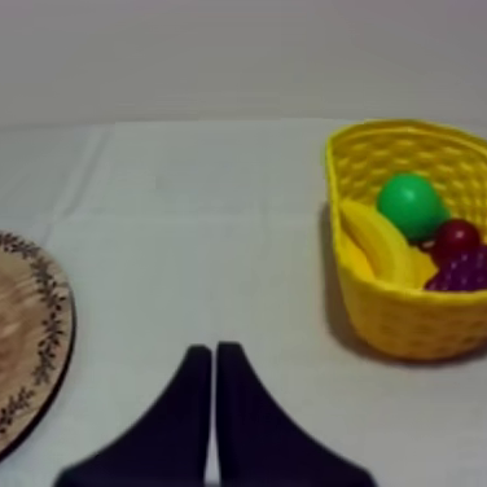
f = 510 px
How wide does the hand have to open to take the green pear?
~2.6 inches

Depth estimate for the small red fruit, please.
~16.6 inches

